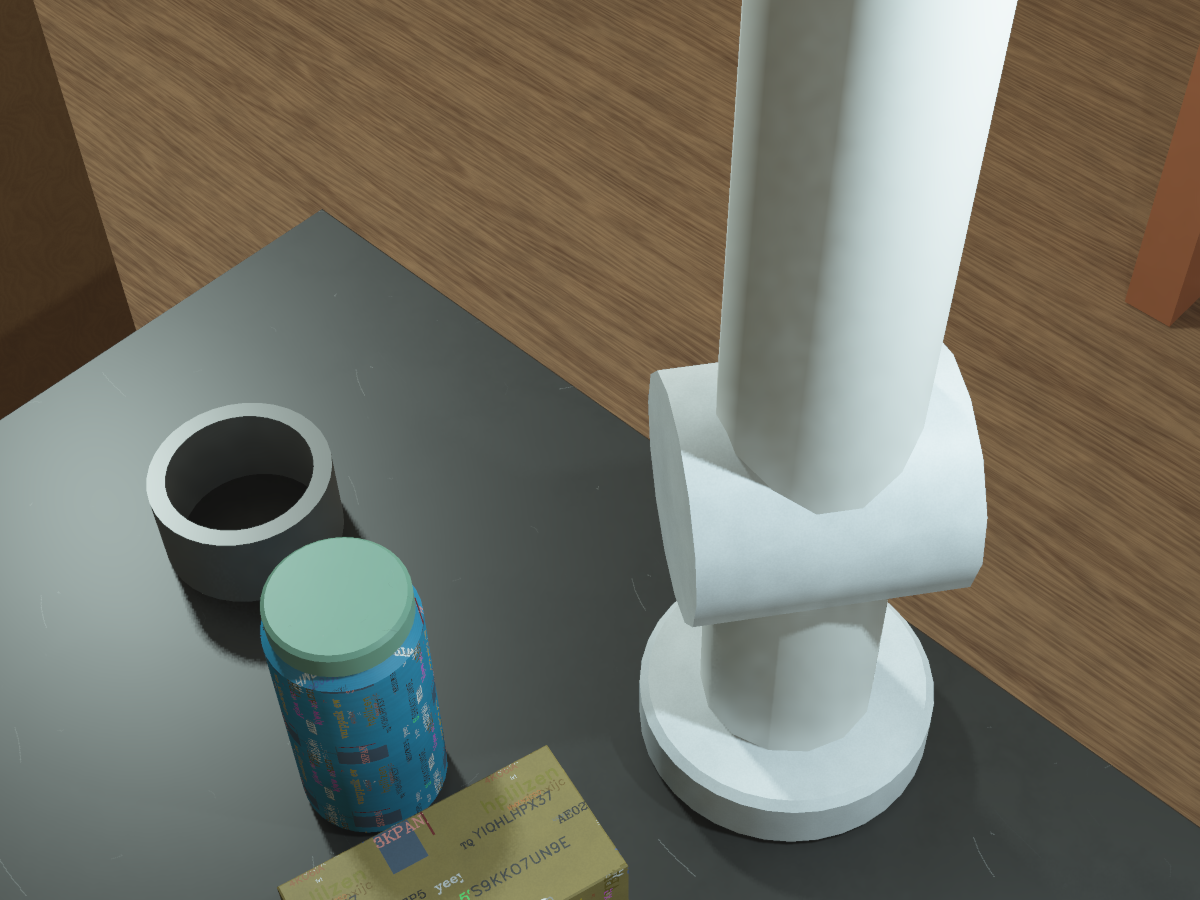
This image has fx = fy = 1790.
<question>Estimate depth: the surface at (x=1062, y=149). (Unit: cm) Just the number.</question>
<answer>256.2</answer>
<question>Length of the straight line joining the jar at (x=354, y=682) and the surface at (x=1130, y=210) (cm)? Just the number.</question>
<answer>197.6</answer>
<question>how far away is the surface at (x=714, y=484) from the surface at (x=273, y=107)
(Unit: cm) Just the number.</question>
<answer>211.3</answer>
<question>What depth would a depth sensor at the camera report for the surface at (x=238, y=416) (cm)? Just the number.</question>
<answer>94.1</answer>
